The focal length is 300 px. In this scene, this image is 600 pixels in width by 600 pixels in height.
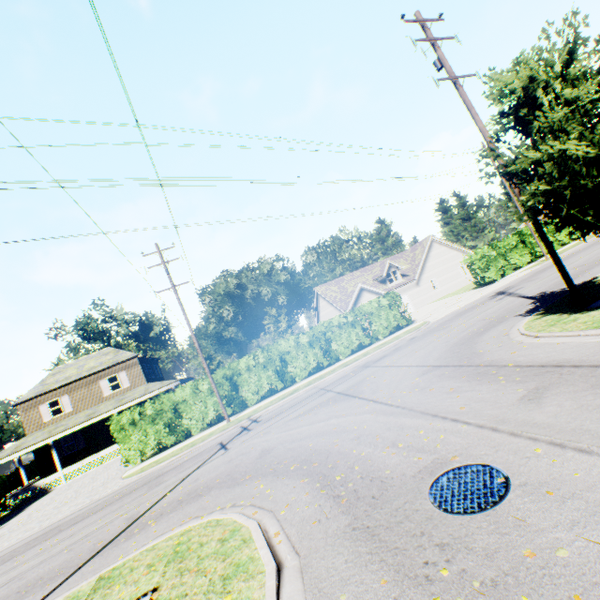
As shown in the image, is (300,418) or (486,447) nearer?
(486,447)

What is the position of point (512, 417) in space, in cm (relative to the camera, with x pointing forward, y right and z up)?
(559, 396, -219)

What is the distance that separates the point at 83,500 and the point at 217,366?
4305 cm

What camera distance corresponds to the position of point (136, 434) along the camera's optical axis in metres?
17.9

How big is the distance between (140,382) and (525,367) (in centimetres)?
3140

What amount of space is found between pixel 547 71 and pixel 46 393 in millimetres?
37592

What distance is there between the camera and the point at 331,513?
17.2 ft

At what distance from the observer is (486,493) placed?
4.11 meters

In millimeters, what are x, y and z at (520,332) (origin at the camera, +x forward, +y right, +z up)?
(9914, 7296, -1069)

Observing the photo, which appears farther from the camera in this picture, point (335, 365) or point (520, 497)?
point (335, 365)

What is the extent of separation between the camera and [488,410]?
6.23m

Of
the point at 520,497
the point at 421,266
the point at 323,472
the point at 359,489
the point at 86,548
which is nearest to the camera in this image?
the point at 520,497

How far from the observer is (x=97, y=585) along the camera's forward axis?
616cm

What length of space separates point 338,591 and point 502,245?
3237 centimetres

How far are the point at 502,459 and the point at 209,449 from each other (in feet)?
41.1

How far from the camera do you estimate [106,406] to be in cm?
2700

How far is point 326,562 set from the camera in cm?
419

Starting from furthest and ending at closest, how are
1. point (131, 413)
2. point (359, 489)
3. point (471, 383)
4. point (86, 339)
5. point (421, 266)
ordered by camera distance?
1. point (86, 339)
2. point (421, 266)
3. point (131, 413)
4. point (471, 383)
5. point (359, 489)

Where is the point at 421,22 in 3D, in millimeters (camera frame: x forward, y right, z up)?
(11156, 4515, 10302)

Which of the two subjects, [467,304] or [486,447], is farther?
[467,304]

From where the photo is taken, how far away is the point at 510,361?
321 inches

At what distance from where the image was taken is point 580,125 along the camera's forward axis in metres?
6.67

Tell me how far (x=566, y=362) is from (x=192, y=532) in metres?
9.15
